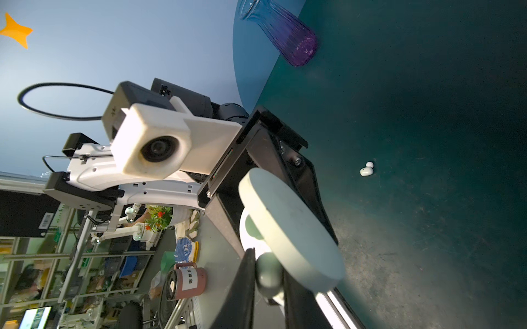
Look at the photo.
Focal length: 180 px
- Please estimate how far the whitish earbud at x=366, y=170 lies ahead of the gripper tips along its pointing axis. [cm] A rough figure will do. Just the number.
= 23
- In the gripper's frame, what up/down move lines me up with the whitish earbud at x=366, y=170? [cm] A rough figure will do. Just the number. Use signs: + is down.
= 9
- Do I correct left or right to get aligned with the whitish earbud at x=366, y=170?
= right
